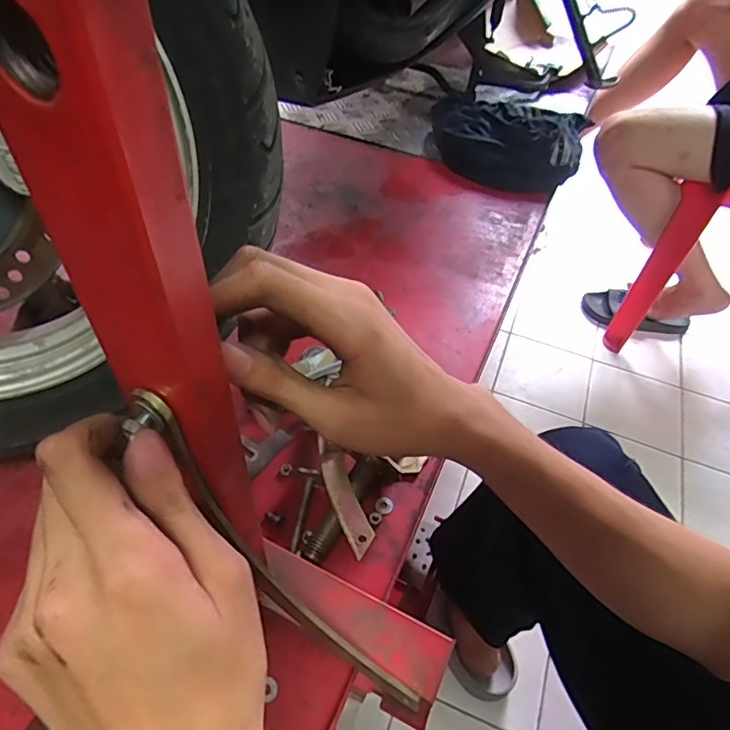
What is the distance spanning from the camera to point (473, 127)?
84.2 centimetres

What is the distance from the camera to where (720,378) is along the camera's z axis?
128.4cm

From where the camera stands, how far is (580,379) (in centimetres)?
122.2

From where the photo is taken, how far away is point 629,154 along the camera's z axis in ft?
3.372

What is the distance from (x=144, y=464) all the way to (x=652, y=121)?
112.3cm

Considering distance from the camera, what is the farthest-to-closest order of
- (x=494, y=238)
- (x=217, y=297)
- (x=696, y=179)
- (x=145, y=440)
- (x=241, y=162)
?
(x=696, y=179), (x=494, y=238), (x=241, y=162), (x=217, y=297), (x=145, y=440)

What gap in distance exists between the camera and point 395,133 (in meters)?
0.877

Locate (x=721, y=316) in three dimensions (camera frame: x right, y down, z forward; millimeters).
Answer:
(946, -129, 1374)

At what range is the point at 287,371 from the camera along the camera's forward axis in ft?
0.737

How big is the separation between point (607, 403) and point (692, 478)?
220 millimetres

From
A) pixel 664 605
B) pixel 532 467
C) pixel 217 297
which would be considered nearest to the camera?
pixel 217 297

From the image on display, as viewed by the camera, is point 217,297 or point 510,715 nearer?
point 217,297

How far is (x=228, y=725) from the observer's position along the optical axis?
0.568 feet

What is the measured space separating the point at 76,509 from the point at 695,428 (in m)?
1.283

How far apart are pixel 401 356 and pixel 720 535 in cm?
108.4

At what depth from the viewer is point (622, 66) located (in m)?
1.446

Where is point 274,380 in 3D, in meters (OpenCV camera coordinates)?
(-0.038, 0.007, 0.220)

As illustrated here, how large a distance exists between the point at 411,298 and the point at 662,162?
749mm

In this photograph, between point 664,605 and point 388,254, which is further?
point 388,254

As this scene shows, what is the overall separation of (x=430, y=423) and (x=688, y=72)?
155.9cm

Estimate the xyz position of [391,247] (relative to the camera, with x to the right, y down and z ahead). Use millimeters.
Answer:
(34, -151, 666)

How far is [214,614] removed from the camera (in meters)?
0.170
